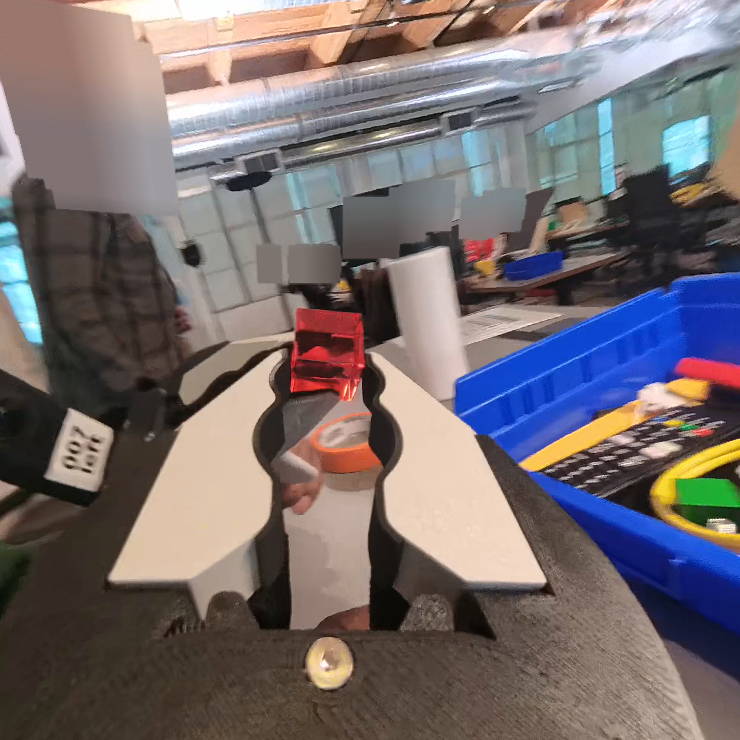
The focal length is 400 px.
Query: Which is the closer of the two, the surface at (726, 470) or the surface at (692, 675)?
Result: surface at (692, 675)
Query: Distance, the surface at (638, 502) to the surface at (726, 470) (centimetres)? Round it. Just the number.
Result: 6
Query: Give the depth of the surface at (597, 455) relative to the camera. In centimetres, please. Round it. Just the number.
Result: 30
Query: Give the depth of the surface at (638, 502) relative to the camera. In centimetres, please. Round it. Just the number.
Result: 28
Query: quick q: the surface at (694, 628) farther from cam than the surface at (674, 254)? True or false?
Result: False.
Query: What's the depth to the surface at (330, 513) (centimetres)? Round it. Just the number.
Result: 34
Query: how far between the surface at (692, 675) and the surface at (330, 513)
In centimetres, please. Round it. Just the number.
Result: 24
